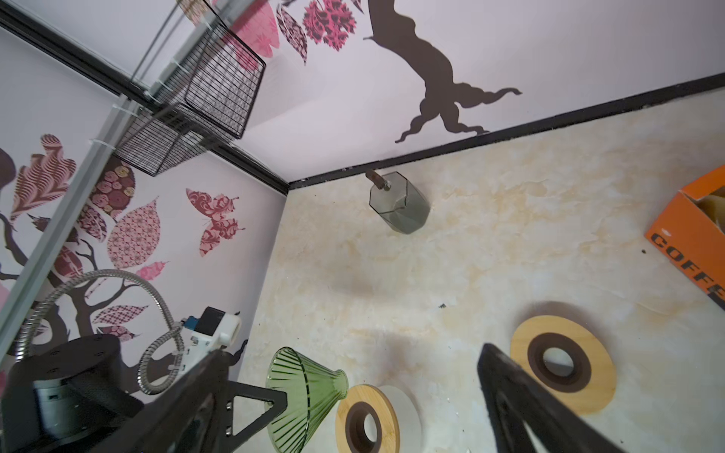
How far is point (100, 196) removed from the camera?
1.789ft

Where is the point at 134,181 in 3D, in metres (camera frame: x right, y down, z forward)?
(-0.509, -0.073, 0.593)

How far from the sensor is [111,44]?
1.668 feet

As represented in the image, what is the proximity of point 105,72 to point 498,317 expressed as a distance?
88.5 centimetres

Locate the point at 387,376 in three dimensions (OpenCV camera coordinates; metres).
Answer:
(0.062, 0.268, 0.450)

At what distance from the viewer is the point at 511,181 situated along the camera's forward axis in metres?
0.444

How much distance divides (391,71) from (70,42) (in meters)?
0.643

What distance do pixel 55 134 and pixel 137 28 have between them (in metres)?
0.258

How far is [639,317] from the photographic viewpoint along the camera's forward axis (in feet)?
0.985

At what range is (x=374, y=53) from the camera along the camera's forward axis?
44.0cm

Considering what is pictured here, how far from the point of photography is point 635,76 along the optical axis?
1.244 feet

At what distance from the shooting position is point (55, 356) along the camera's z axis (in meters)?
0.223

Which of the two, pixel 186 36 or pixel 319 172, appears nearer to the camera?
pixel 186 36

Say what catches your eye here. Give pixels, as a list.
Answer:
- coffee filters (714, 206)

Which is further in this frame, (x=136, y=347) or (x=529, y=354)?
(x=136, y=347)

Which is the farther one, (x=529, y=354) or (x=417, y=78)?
(x=417, y=78)

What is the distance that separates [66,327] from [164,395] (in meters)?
0.680

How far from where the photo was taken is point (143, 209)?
0.603m
